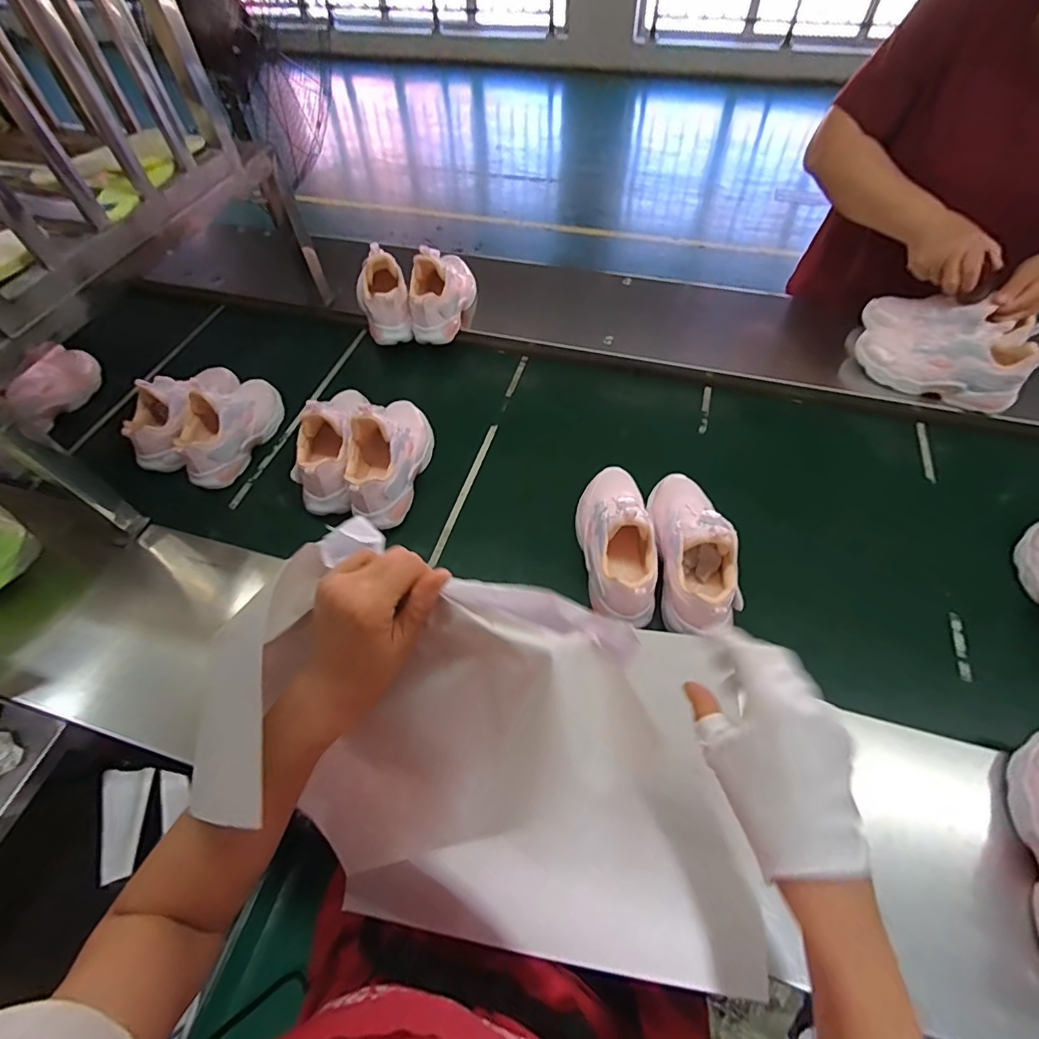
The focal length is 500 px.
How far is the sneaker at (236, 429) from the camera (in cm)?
77.1
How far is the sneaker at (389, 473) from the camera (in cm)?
71.3
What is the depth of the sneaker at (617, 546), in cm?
62.2
